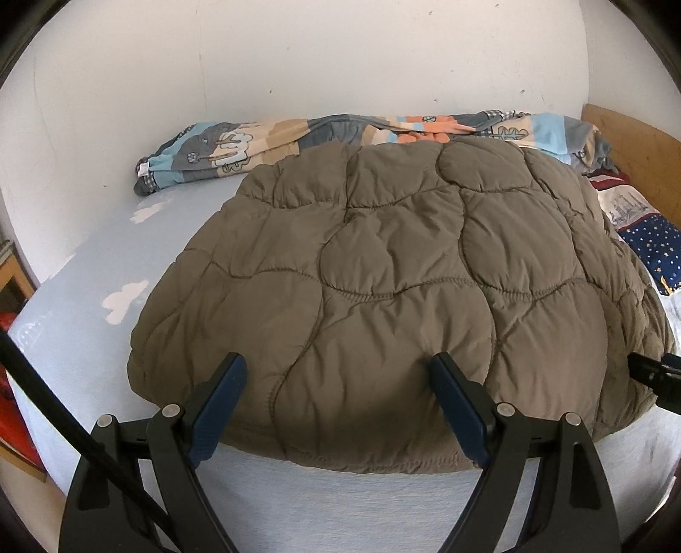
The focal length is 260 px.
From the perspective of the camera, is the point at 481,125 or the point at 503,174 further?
the point at 481,125

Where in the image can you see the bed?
[85,323]

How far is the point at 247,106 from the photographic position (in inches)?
38.80

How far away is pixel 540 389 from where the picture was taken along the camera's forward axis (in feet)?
0.32

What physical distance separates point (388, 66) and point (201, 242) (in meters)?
1.13

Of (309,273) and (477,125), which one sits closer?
(309,273)

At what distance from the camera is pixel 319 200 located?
234mm

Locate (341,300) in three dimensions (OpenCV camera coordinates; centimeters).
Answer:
(0.2, 0.9, 15.4)

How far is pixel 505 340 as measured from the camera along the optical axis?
0.382ft

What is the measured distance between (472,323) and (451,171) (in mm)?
148

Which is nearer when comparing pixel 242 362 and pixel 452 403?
pixel 452 403

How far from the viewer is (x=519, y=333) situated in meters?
0.12

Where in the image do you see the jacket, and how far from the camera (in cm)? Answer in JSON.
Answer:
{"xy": [383, 277], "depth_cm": 15.7}

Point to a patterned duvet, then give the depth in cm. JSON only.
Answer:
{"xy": [238, 145], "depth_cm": 68.6}

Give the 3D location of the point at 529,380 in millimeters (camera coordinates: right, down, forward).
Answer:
(98, 49, 102)

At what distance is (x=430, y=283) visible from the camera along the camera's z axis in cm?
14.7

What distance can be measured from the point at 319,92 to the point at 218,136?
1.697ft

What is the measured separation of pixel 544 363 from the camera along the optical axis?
0.10 metres

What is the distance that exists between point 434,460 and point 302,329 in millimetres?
99

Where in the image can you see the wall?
(298, 55)

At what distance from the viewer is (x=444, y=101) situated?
2.882 feet
